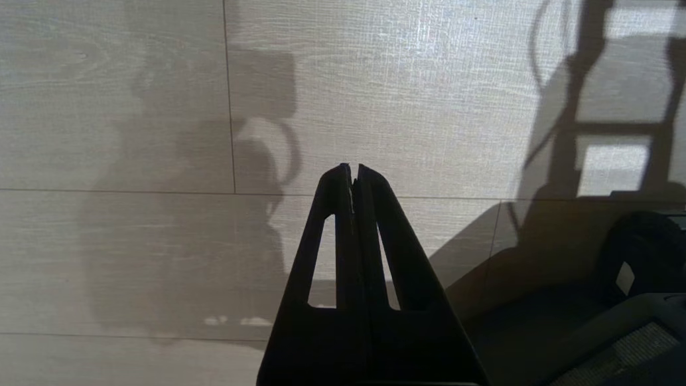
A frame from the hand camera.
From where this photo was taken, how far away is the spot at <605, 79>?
About 0.425 m.
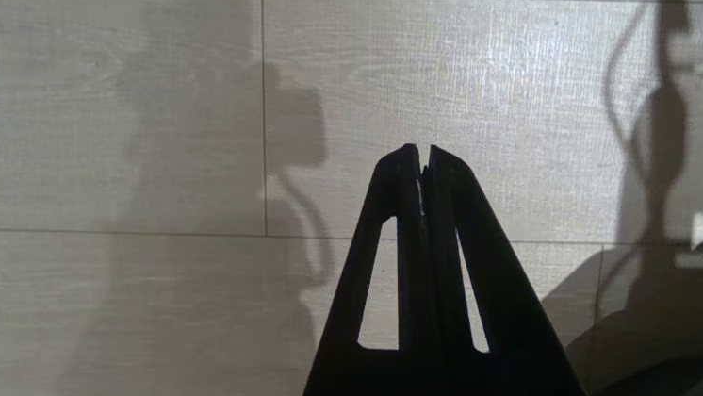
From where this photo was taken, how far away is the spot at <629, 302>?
About 0.519 m.
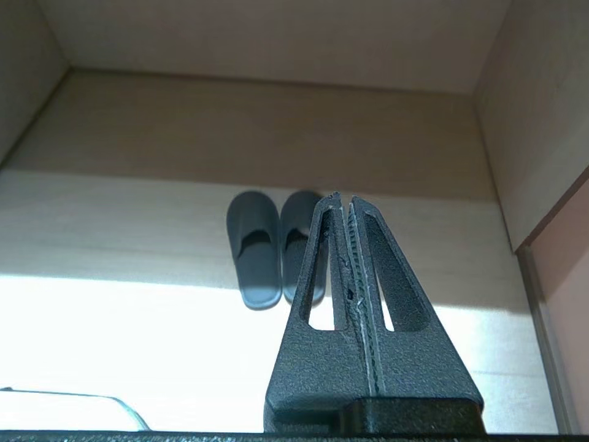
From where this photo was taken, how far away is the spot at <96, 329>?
About 0.741 m.
